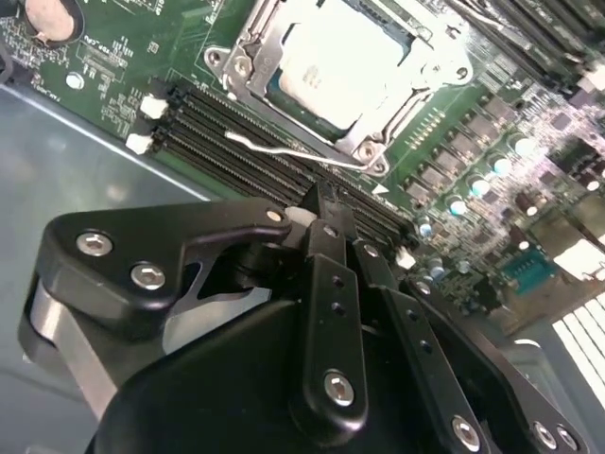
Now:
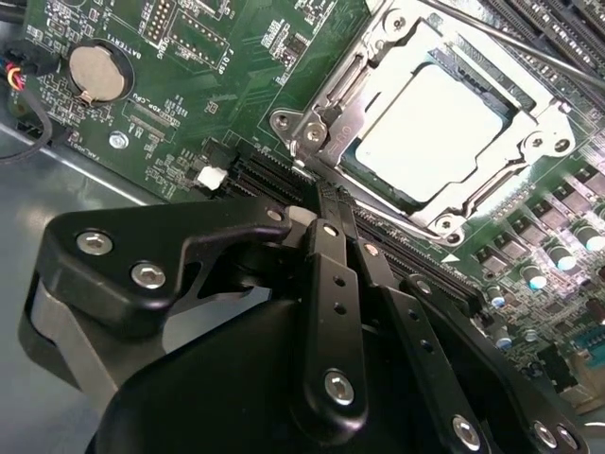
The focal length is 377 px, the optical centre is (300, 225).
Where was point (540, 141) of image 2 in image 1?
[439, 68]
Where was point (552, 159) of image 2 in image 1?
[454, 86]
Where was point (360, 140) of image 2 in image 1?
[281, 70]
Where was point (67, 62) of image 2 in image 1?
[24, 7]
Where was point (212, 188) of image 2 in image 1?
[154, 117]
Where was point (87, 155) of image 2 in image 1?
[49, 96]
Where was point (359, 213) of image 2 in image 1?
[292, 145]
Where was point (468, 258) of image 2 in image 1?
[396, 189]
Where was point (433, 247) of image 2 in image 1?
[362, 178]
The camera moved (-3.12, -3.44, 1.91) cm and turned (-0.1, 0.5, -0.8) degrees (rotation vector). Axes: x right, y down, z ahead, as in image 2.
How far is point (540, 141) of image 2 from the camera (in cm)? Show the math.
In image 1: (439, 68)
Lens distortion: small
Corrected for the turn = (439, 68) rotated by (0.1, -0.5, 0.8) degrees = (438, 70)
Disparity in x = 438 - 540 = -102 px
Pixels from centre = 438 - 300 = 138 px
Depth = (focal length · move right - pixels from centre · move ahead) / disparity = (377 · (-3.12) - 138 · 1.91) / (-102) = (-1176.24 - 263.58) / (-102) = -1439.82 / (-102) = 14.1 cm
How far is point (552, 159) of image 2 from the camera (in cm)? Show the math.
In image 1: (454, 86)
Lens distortion: small
Corrected for the turn = (454, 86) rotated by (0.1, -0.5, 0.8) degrees = (452, 88)
Disparity in x = 452 - 552 = -100 px
Pixels from centre = 452 - 300 = 152 px
Depth = (focal length · move right - pixels from centre · move ahead) / disparity = (377 · (-3.12) - 152 · 1.91) / (-100) = (-1176.24 - 290.32) / (-100) = -1466.56 / (-100) = 14.7 cm
